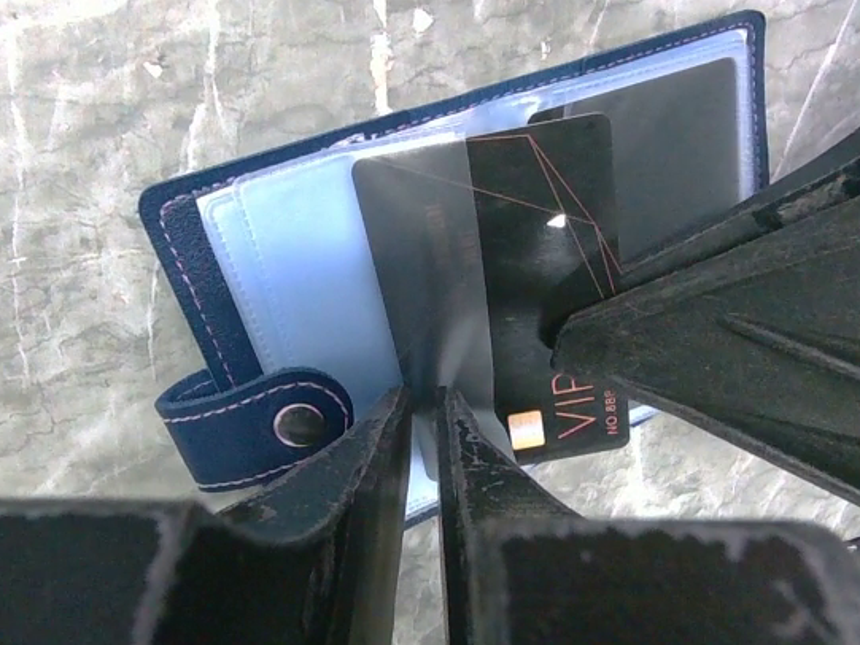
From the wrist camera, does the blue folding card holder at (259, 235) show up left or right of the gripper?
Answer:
left
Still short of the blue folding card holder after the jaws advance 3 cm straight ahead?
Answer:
no
